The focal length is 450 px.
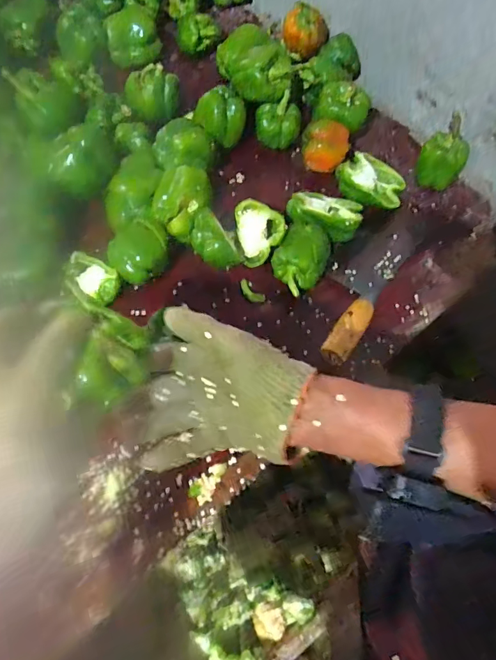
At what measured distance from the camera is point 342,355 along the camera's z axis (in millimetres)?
497

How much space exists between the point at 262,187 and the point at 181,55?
253mm

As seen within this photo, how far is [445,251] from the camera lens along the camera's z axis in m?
0.583

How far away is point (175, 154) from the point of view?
1.843 feet

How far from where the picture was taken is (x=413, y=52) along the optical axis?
609mm

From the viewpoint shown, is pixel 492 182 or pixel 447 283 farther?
pixel 492 182

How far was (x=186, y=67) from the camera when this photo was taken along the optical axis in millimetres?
718

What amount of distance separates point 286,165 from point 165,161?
0.603 feet

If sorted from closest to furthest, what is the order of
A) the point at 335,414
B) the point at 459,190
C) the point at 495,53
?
the point at 335,414, the point at 495,53, the point at 459,190

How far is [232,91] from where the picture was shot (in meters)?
0.599

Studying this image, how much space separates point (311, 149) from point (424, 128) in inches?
7.25

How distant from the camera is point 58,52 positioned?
0.694m

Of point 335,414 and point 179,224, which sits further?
point 179,224

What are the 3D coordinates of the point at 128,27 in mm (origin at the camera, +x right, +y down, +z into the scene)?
(-174, -441, 660)

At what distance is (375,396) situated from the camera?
12.56 inches

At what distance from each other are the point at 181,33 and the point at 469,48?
0.408 m

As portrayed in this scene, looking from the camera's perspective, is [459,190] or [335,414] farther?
[459,190]

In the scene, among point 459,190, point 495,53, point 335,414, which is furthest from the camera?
point 459,190

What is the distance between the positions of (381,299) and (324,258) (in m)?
0.087

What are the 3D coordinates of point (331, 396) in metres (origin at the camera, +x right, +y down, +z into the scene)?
(0.059, 0.047, 0.321)

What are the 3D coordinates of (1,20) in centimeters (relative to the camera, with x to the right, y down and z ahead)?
(-36.4, -45.8, 66.9)

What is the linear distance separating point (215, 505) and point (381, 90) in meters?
0.627

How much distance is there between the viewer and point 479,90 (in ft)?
1.866
